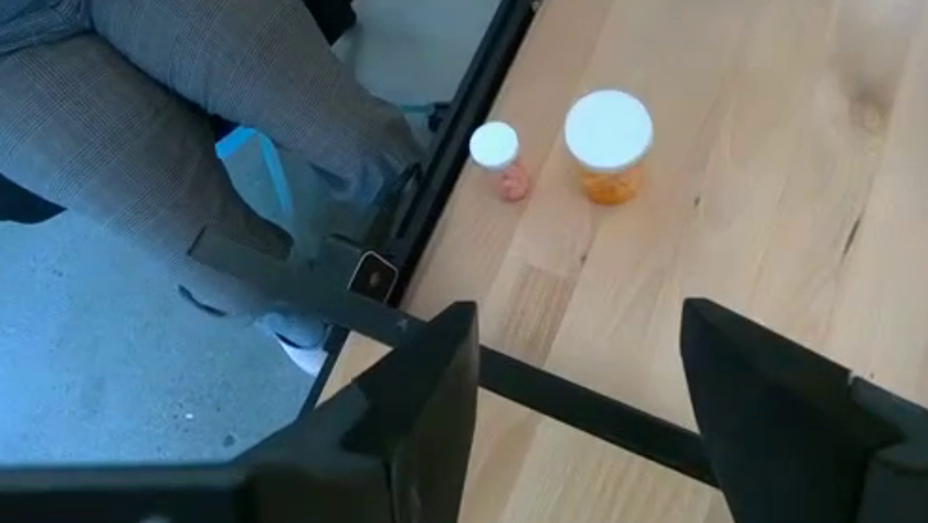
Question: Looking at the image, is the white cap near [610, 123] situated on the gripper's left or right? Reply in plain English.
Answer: For alignment with the white cap near [610, 123], the direction of travel is right.

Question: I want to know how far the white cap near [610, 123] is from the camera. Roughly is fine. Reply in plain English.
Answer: From the viewpoint of this photo, the white cap near [610, 123] is 32 cm away.

